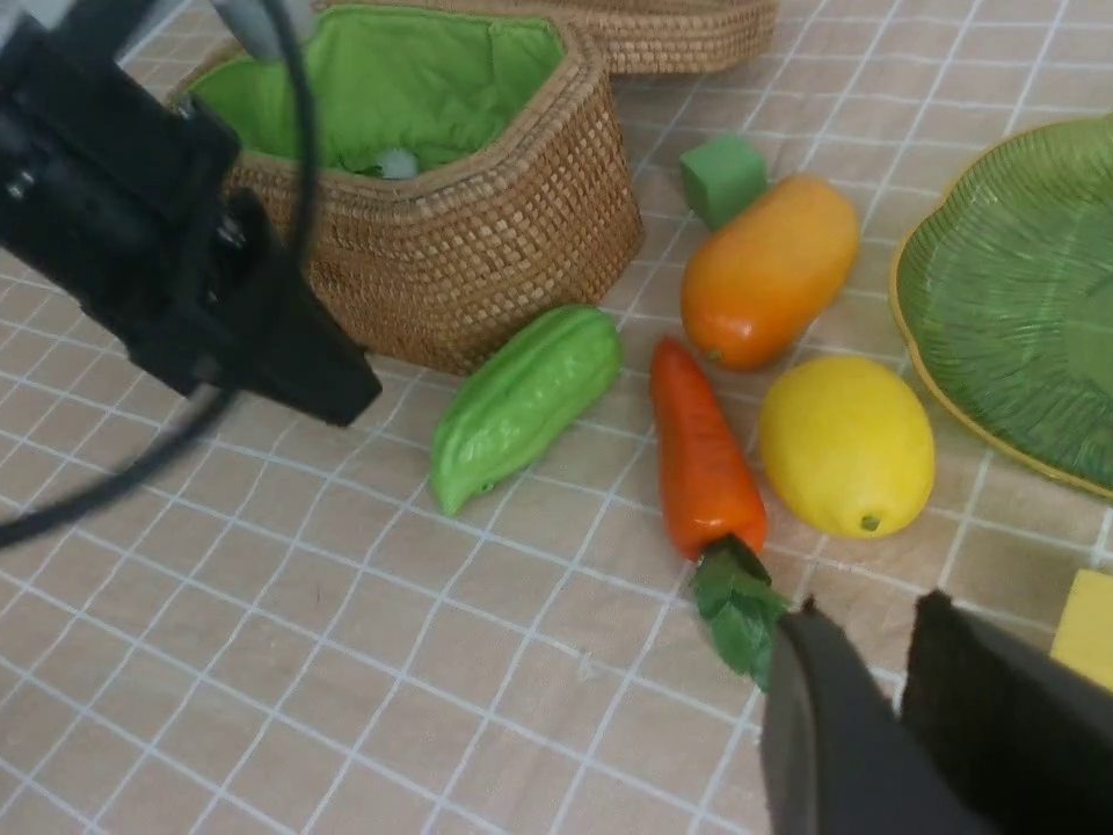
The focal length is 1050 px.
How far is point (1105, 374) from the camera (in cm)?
44.9
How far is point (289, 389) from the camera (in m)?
0.345
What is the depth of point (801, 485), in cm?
41.3
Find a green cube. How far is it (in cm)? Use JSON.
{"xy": [722, 178], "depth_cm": 56.2}
